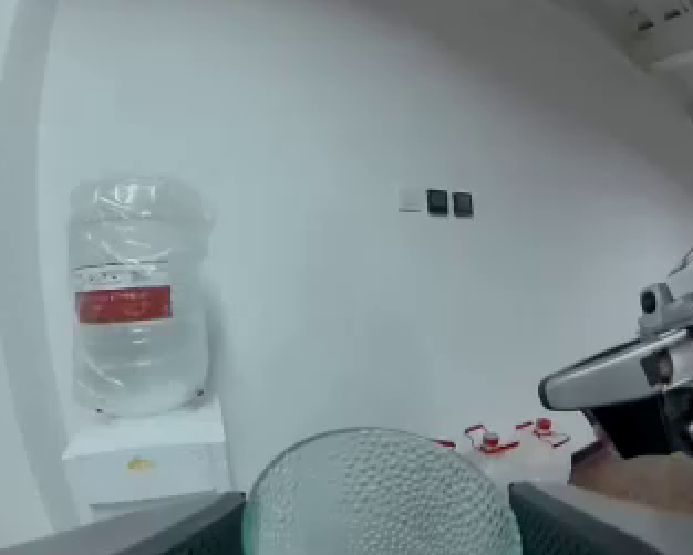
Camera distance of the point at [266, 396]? 971 mm
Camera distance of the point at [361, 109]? 1148 mm
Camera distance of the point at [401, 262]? 1176 mm
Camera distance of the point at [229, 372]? 930 mm
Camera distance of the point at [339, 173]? 1101 mm
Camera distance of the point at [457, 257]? 1273 mm
